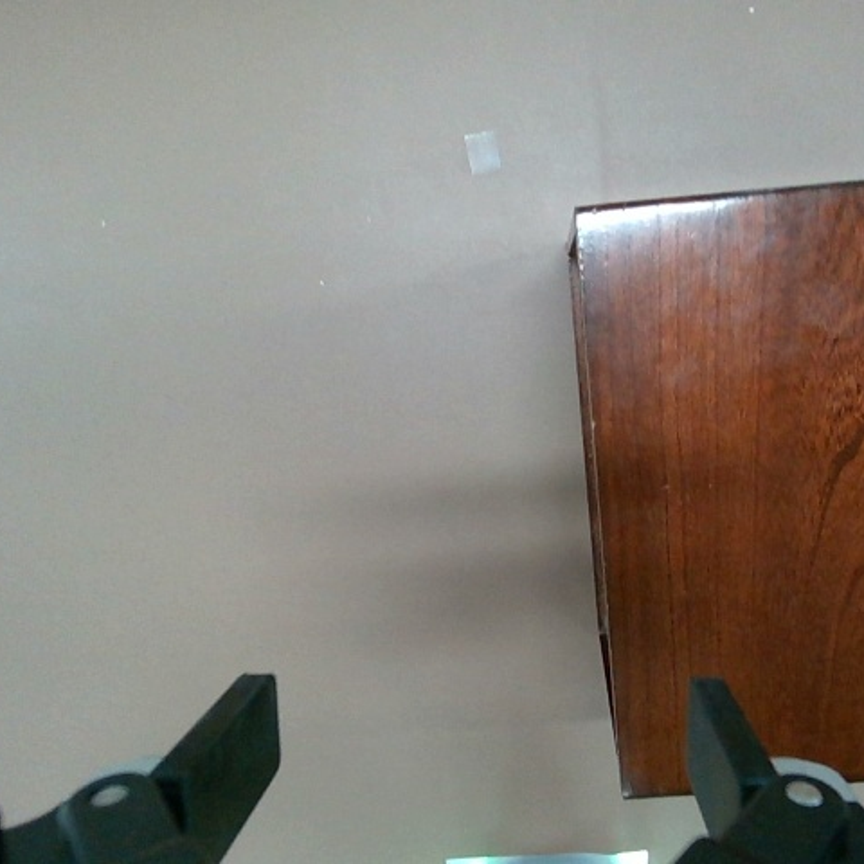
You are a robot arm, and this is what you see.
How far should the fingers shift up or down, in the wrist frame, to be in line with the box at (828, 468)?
Should be 1.1 inches up.
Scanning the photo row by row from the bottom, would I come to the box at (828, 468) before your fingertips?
No.
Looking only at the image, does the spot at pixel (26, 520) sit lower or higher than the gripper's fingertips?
The spot at pixel (26, 520) is higher in the image.
